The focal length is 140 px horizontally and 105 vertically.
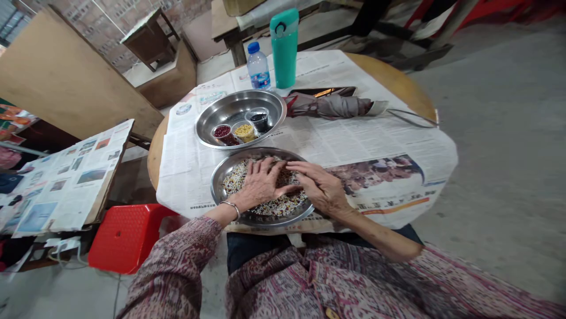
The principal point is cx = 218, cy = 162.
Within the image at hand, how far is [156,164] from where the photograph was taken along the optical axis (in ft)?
1.93

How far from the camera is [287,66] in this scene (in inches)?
16.53

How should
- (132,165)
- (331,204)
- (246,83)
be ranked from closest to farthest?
1. (331,204)
2. (246,83)
3. (132,165)

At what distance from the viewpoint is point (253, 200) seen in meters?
0.30

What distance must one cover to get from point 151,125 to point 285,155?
148.6 centimetres

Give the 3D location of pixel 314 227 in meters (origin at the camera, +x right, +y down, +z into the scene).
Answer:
(0.198, 0.177, 0.291)

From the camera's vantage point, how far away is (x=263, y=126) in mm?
416

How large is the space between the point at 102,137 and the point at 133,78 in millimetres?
1440

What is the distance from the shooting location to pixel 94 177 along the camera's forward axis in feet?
2.85

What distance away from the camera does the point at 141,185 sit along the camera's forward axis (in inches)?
57.11

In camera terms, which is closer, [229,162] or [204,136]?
[229,162]

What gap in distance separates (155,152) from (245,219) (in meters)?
0.50

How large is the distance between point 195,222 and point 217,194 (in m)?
0.11

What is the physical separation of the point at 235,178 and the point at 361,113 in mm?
361

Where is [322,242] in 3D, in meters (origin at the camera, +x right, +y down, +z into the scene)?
(0.231, 0.233, 0.313)

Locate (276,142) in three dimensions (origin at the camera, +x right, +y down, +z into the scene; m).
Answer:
(0.166, -0.079, 0.403)

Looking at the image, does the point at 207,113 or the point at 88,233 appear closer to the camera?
the point at 207,113

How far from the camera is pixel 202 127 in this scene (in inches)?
18.41

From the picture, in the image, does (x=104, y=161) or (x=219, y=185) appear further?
(x=104, y=161)

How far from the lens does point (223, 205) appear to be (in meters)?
0.30

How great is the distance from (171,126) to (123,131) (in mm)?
574

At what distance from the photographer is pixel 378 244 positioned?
0.22 metres

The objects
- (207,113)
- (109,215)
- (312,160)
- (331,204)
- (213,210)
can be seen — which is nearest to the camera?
(331,204)
